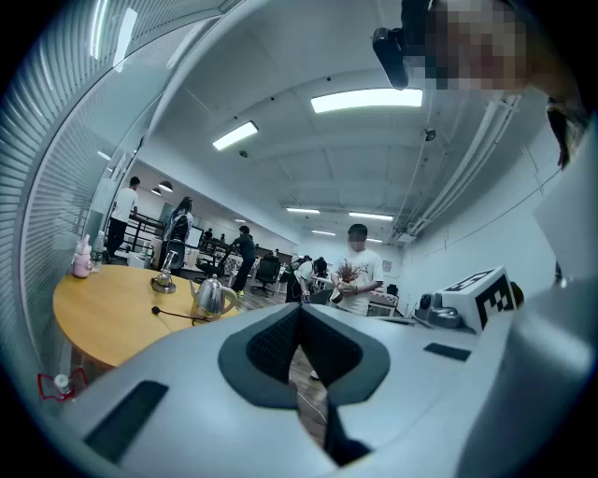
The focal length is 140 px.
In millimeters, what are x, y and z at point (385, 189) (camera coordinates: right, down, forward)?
(2453, -1343, 3540)

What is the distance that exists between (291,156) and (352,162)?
5.210 ft

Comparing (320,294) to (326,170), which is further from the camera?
(326,170)

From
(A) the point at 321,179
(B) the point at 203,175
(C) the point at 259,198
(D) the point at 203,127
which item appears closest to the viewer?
(D) the point at 203,127

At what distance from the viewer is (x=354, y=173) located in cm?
344.1

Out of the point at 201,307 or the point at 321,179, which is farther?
the point at 321,179

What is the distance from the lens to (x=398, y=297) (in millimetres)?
4739

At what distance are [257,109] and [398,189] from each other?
395.9 cm

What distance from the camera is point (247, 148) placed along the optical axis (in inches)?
137.54

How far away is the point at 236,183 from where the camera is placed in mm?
4291

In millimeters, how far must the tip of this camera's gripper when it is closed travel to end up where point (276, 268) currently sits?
4301

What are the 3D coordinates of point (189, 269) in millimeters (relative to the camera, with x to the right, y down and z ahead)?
(-2977, 903, 3210)

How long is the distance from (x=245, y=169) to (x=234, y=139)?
2.478 m

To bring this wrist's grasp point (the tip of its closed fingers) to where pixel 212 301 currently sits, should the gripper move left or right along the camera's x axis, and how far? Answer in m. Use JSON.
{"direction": "left", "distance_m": 0.426}

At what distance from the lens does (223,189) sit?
391.8cm

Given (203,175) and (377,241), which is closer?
(203,175)

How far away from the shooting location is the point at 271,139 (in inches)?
119.06

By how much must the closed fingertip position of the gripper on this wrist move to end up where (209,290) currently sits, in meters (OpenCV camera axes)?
(-0.438, 0.211, 0.479)

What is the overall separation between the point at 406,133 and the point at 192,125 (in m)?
4.794

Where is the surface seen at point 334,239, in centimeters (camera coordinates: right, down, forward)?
(145.0, 13.8, 574.8)

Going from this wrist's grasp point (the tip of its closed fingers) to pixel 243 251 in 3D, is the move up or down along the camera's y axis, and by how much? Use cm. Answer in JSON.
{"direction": "down", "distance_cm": 28.8}

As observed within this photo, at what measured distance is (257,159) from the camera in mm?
3892

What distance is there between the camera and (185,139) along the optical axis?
2528 millimetres

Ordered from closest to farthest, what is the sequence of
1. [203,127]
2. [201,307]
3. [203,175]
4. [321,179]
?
1. [201,307]
2. [203,127]
3. [203,175]
4. [321,179]

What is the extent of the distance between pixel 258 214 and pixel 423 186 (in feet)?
17.930

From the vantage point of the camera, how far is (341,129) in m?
2.328

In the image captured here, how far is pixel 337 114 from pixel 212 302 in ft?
10.263
